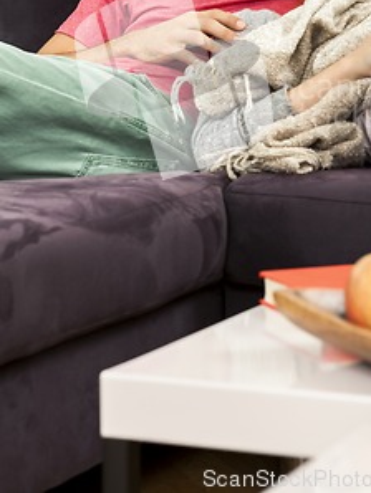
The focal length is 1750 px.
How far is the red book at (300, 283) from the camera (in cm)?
123.8
